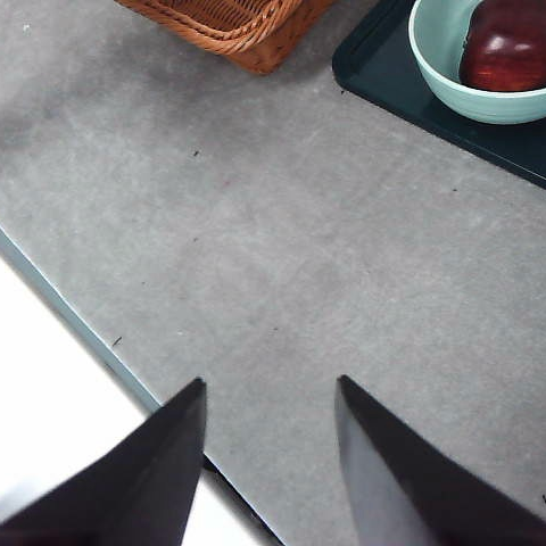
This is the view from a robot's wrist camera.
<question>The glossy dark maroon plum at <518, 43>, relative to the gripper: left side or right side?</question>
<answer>Right</answer>
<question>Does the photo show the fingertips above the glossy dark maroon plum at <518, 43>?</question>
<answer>No</answer>
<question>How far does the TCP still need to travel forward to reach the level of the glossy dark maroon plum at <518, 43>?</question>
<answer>21.5 centimeters</answer>
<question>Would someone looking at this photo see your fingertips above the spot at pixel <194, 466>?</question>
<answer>Yes</answer>
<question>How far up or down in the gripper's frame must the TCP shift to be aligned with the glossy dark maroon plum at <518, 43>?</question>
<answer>Up by 8.7 centimeters</answer>
